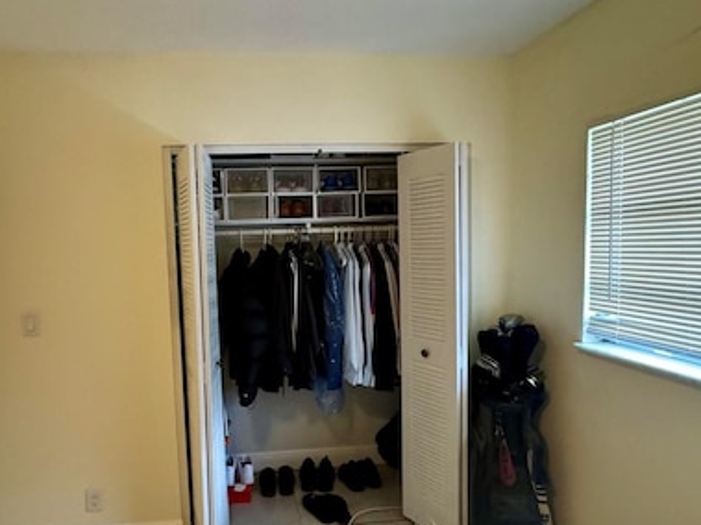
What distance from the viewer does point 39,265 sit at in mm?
1970

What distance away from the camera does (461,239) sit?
2199 millimetres

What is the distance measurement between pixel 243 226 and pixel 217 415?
1216 mm

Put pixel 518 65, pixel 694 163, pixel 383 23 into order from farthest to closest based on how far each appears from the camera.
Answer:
1. pixel 518 65
2. pixel 383 23
3. pixel 694 163

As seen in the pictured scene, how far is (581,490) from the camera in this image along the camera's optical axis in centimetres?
213

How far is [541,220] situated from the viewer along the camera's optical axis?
92.6 inches

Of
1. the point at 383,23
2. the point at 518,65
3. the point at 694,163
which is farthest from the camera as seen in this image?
the point at 518,65

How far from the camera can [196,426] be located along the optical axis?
1935mm

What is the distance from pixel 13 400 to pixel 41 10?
67.3 inches

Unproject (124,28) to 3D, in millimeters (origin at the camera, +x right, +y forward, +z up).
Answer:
(-949, 1826, 966)

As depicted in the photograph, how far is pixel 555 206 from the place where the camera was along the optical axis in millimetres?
2266

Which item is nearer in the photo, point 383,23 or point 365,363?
point 383,23

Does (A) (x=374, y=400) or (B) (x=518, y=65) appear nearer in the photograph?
(B) (x=518, y=65)

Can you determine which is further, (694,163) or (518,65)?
(518,65)

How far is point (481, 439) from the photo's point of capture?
2.23m

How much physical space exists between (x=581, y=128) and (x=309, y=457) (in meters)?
2.43

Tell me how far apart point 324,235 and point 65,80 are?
1.65 metres

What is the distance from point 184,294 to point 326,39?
1339 millimetres

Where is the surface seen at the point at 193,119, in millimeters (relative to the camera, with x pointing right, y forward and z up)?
(-773, 2146, 681)

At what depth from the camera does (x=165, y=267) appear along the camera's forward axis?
83.8 inches

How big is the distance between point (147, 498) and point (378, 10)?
96.6 inches

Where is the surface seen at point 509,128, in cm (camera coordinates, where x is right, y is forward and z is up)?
(76, 257, 67)

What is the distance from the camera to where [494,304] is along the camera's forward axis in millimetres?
2566
